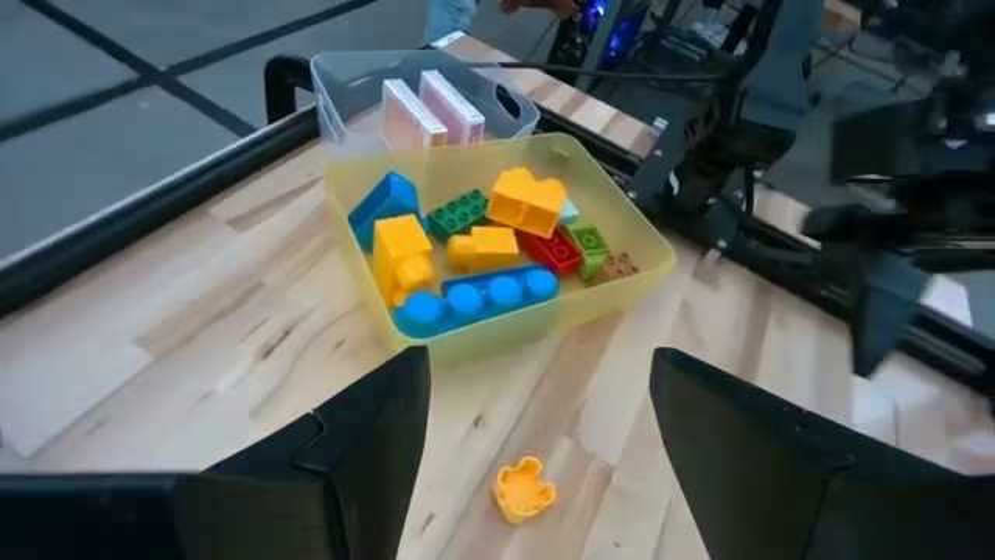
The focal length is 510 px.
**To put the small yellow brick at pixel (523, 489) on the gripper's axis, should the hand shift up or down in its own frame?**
Down.

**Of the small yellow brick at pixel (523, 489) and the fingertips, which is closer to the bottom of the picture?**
The small yellow brick at pixel (523, 489).

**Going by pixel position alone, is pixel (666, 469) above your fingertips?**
No.

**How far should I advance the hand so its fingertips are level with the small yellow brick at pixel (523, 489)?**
16.9 cm.

